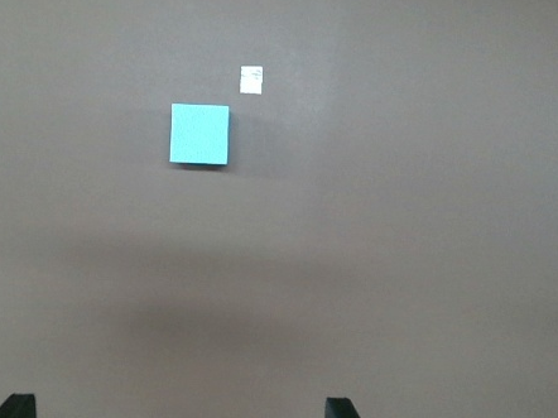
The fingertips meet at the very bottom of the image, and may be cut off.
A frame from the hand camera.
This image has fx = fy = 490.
[request] What's the camera depth reading for the blue block? Report lengths in meters.
[reply] approximately 0.527 metres
